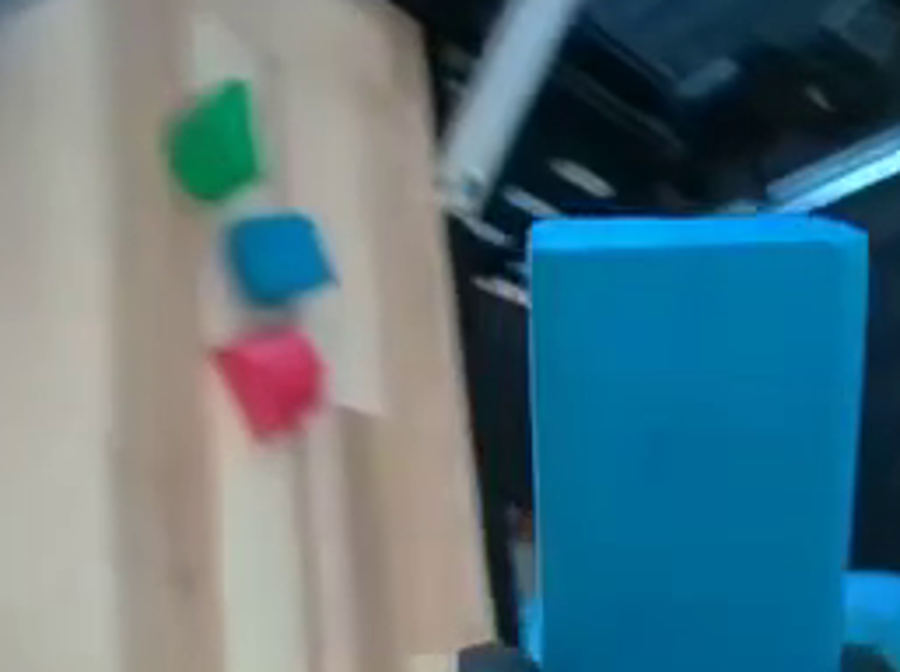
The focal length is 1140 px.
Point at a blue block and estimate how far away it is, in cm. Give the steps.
Location: (695, 323)
Opposite edges: (544, 640), (842, 640)
Apparent size = 842 − 544 = 298 px
Real size ≈ 2.4 cm
Distance = focal length × real size / apparent size = 1140 × 2.4 / 298 = 9.2 cm
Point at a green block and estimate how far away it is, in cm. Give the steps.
Location: (215, 134)
Opposite edges: (204, 96), (221, 200)
Apparent size = √((221 − 204)² + (200 − 96)²) = 105 px
Real size ≈ 3.6 cm
Distance = focal length × real size / apparent size = 1140 × 3.6 / 105 = 39.1 cm
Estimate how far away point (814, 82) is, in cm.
71.0
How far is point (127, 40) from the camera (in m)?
0.418
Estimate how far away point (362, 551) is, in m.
0.444
